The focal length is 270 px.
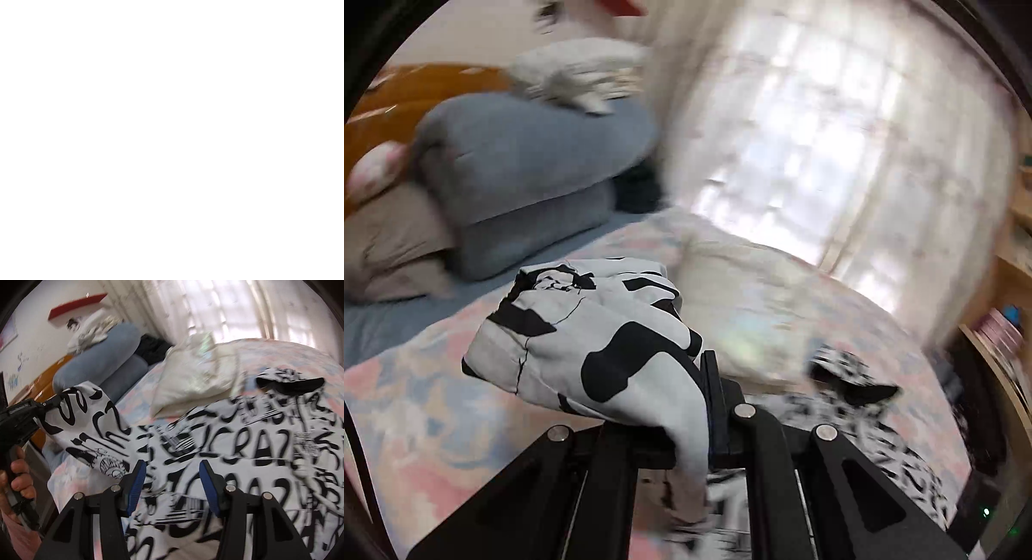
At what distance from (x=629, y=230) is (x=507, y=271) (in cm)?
43.1

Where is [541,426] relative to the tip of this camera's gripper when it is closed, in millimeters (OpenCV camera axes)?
(-180, 132, 130)

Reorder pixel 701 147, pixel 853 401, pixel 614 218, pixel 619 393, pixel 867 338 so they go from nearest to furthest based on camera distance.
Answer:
pixel 619 393
pixel 853 401
pixel 867 338
pixel 614 218
pixel 701 147

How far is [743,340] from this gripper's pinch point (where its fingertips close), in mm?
284

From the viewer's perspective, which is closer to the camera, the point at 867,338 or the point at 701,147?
the point at 867,338

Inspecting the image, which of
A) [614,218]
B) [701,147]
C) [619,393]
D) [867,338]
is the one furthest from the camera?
[701,147]

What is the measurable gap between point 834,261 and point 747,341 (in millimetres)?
1121

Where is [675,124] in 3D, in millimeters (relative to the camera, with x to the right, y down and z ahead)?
(-57, -827, 1126)

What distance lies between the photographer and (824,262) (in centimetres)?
127.0

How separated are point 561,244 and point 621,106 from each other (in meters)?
0.405

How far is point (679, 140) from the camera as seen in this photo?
3.803ft

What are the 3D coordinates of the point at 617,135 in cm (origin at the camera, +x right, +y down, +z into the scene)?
(-17.2, -38.4, 55.8)

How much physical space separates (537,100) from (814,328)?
36.01 inches

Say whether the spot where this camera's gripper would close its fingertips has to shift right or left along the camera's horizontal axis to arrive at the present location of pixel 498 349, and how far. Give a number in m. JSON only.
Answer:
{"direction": "left", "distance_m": 0.056}

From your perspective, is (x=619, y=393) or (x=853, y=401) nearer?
(x=619, y=393)

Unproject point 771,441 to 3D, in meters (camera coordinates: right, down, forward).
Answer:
(0.023, 0.040, 0.060)

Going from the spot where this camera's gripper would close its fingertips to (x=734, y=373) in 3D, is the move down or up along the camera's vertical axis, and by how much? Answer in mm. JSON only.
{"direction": "down", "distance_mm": 92}

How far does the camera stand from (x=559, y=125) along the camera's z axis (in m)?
0.409

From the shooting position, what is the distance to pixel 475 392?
0.252 metres

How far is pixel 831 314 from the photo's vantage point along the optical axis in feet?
2.670

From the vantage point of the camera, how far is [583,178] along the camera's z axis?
561 millimetres

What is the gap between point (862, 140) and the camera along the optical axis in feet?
2.985

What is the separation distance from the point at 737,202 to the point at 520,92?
1.123 m

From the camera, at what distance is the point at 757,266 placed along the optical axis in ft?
1.620

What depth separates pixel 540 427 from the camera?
259 millimetres

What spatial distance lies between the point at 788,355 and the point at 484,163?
1.925 feet

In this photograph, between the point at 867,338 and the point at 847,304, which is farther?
the point at 847,304
